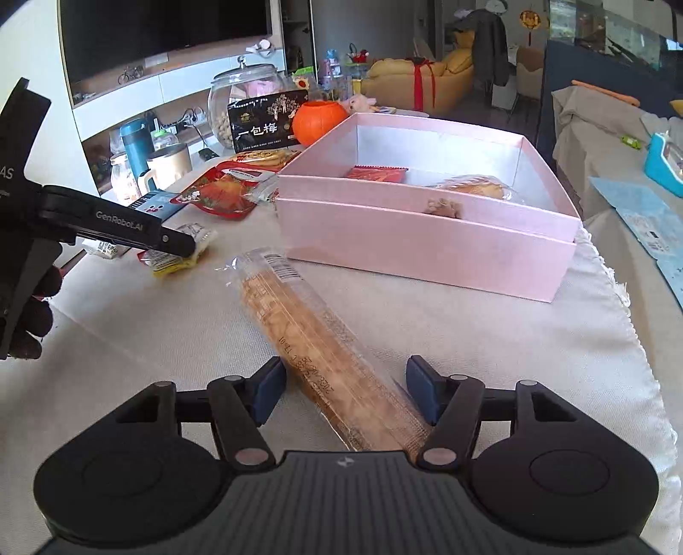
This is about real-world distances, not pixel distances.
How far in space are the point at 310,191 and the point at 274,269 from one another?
0.062 m

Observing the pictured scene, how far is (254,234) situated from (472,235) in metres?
0.184

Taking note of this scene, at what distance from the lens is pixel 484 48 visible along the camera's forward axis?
4.348 ft

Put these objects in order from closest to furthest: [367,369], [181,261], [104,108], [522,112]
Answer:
[367,369], [181,261], [104,108], [522,112]

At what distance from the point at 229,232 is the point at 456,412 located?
10.28 inches

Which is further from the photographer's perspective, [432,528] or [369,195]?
[369,195]

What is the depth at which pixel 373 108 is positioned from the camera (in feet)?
3.475

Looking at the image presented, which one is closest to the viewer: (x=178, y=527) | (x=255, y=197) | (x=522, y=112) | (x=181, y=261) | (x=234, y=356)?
(x=178, y=527)

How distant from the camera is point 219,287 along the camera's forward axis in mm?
221

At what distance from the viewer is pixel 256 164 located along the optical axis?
1.216 ft

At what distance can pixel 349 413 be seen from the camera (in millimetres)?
106

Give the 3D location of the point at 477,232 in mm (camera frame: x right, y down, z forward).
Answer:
(77, -33, 176)

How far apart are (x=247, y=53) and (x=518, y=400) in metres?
2.574

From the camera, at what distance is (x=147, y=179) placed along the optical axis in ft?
1.587

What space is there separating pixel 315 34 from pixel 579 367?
3385 mm

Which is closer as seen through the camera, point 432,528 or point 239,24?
point 432,528

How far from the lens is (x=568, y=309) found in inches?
7.11

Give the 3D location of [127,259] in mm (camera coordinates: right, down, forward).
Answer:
(-217, -28, 261)

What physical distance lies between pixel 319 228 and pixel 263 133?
0.751 metres

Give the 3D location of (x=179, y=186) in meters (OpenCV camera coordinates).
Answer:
(-0.236, -0.142, 0.389)

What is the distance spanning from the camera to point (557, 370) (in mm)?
148

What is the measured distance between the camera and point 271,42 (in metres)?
1.916

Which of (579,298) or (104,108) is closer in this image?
(579,298)
